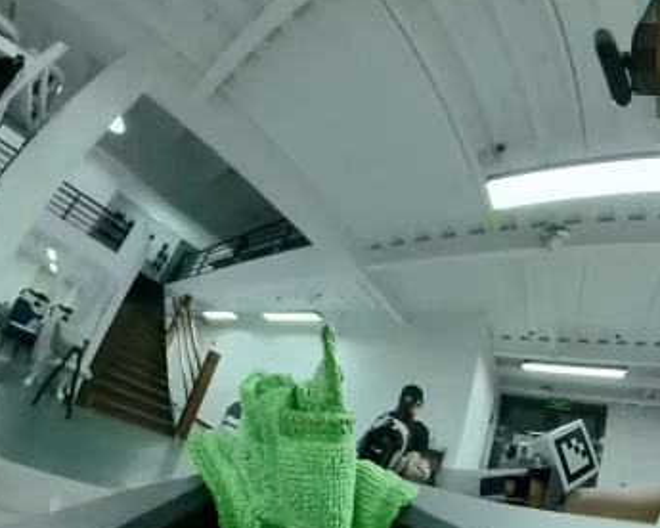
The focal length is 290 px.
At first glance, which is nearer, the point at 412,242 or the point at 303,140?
the point at 303,140

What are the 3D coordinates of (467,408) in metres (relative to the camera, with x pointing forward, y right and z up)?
(2.683, 1.472, -1.411)

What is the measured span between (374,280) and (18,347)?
509.1cm

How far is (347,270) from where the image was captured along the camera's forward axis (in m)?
3.039

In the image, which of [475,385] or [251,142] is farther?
[475,385]

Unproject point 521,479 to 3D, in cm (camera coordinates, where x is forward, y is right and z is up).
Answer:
(22.8, 20.9, -20.5)

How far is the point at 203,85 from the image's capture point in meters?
1.681

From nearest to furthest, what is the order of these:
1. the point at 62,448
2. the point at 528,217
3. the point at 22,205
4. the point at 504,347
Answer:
the point at 22,205 < the point at 62,448 < the point at 528,217 < the point at 504,347

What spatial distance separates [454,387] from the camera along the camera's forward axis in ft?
9.468

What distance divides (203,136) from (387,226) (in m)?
1.712

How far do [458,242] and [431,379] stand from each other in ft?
5.134

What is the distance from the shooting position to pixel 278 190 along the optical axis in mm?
2301

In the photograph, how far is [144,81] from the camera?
1.559 m

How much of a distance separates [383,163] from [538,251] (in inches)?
51.66

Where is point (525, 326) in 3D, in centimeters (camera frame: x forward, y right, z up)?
(323.6, 237.7, -64.8)

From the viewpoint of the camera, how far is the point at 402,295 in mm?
3605

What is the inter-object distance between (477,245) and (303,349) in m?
2.961

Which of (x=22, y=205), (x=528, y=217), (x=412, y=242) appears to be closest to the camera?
(x=22, y=205)

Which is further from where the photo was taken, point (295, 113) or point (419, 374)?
point (419, 374)

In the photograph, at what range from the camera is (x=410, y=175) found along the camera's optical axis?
7.169 feet

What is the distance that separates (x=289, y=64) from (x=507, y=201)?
1481 mm

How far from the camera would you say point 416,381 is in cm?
312.8

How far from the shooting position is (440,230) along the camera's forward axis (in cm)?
254.6
